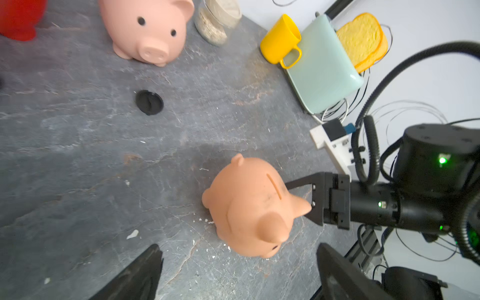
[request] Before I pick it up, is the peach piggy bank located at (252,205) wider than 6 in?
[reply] No.
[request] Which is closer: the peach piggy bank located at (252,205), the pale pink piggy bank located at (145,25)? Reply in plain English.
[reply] The peach piggy bank sits closer.
